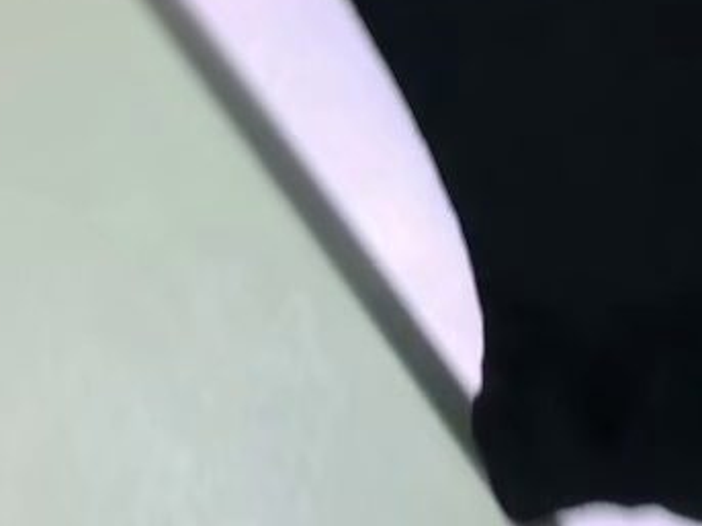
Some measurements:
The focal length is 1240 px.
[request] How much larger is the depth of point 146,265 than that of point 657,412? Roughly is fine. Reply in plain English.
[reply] Taking point 657,412 as the reference, point 146,265 is farther away by 7 cm.
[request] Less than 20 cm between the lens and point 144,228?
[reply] no
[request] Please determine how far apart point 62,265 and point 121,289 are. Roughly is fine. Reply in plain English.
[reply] Straight-line distance, point 62,265 to point 121,289: 2 cm.
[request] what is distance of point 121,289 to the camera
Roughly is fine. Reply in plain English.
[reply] The depth at point 121,289 is 35 cm.
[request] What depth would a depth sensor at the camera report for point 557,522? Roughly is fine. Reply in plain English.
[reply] The distance between the lens and point 557,522 is 31 cm.
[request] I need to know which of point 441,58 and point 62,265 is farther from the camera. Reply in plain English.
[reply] Of point 441,58 and point 62,265, the more remote from the camera is point 62,265.
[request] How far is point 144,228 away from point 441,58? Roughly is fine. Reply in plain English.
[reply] Going straight from point 144,228 to point 441,58 covers 10 cm.
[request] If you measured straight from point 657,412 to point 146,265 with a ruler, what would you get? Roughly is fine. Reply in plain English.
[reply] The segment joining point 657,412 and point 146,265 has a length of 15 cm.
